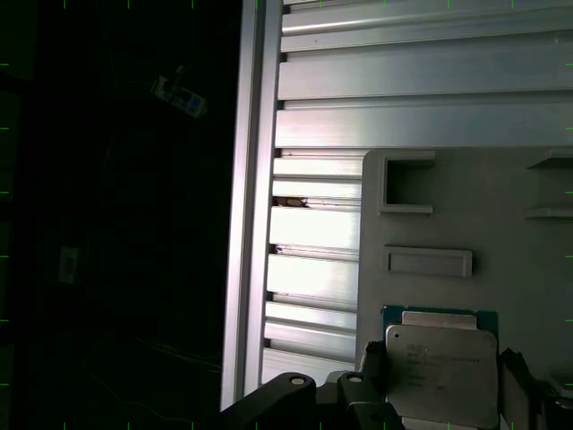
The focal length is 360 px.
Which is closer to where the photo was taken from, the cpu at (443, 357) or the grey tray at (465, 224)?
Between the cpu at (443, 357) and the grey tray at (465, 224), the one more in the foreground is the cpu.
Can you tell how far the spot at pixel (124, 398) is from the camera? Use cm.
The distance between the lens and the spot at pixel (124, 398) is 129.3 cm.
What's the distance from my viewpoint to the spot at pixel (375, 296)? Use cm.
The depth of the spot at pixel (375, 296) is 21.9 cm.
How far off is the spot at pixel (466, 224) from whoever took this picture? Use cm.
The z-distance from the camera to the spot at pixel (466, 224) is 20.1 cm.
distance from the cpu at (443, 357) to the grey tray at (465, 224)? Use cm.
The Euclidean distance from the cpu at (443, 357) to the grey tray at (465, 224) measures 8.6 cm.
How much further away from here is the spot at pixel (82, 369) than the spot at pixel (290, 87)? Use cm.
Behind the spot at pixel (290, 87), at a greater camera distance, sits the spot at pixel (82, 369), by 110.7 cm.
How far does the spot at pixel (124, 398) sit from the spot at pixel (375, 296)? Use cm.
Measured point to point, the spot at pixel (375, 296) and the spot at pixel (124, 398) are 139.2 cm apart.
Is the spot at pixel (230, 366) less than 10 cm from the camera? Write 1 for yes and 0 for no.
0
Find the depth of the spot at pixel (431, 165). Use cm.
The spot at pixel (431, 165) sits 20.6 cm from the camera.
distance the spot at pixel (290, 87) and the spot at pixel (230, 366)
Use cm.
distance from the spot at pixel (290, 87) to the spot at pixel (230, 366) is roughly 20.6 cm
